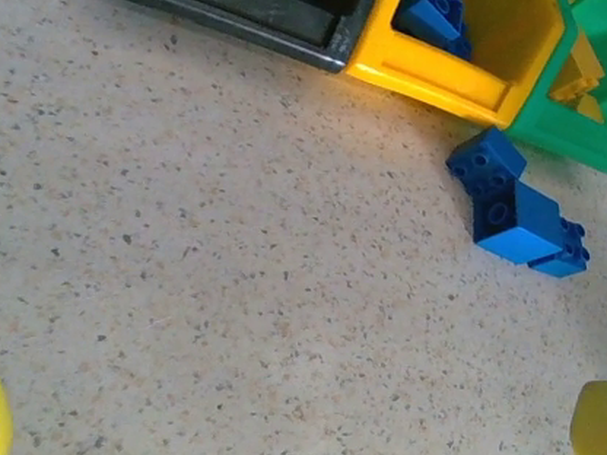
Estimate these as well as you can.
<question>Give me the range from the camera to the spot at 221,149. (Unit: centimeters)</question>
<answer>26.2 cm.</answer>
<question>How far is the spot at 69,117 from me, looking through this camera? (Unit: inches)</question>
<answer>8.9 in.</answer>
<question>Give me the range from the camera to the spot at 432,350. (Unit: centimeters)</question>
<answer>29.2 cm.</answer>
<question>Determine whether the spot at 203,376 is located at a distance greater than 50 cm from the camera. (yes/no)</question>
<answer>No.</answer>
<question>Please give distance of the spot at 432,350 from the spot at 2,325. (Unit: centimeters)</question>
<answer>19.8 cm.</answer>
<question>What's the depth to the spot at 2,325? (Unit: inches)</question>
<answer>7.4 in.</answer>
